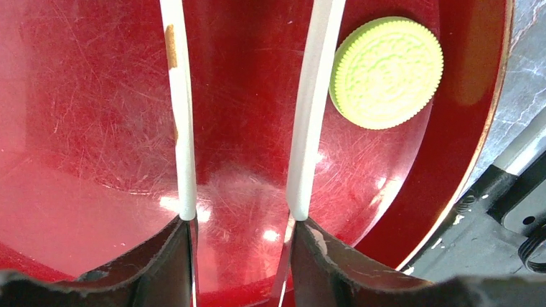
Does reaching the red plate located at (57, 171) mean moving the hand left or right?
(A) left (B) right
A

What depth would a depth sensor at the camera report for the red plate located at (57, 171)?
(A) 13 inches (B) 6 inches
B

